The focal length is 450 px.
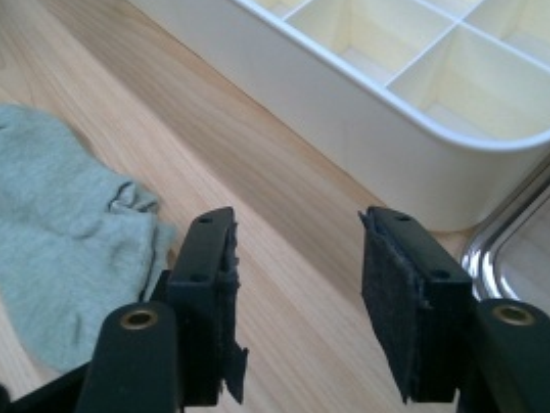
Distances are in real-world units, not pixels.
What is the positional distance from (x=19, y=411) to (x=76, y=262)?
0.147 m

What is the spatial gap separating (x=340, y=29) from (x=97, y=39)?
6.13 inches

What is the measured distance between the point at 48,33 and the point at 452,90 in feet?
0.827

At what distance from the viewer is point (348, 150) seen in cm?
18.5

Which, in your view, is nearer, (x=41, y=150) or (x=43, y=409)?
(x=43, y=409)

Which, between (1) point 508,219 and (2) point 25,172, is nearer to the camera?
(1) point 508,219

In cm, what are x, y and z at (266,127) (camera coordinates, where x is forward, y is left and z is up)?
(23.0, 0.4, 4.1)

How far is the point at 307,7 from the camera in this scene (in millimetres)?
196

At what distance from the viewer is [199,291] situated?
0.238 feet

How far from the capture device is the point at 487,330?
0.206 feet

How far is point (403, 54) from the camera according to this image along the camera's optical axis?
0.710 ft

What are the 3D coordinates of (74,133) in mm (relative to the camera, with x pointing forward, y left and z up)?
(246, 112, 41)

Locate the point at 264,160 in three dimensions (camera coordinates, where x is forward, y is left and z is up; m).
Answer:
(0.222, 0.005, 0.023)

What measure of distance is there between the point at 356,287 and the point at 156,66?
0.565 ft

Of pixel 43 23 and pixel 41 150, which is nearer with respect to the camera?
pixel 41 150

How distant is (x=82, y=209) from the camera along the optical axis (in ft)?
0.669

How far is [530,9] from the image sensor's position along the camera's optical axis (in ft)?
0.718

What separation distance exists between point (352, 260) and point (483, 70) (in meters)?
0.095

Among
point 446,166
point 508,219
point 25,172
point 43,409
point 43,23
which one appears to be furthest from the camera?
point 43,23

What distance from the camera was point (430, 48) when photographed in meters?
0.173

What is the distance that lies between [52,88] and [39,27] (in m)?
0.060

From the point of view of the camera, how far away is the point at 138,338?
0.209 feet

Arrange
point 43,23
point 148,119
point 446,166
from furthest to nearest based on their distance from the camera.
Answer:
point 43,23 → point 148,119 → point 446,166
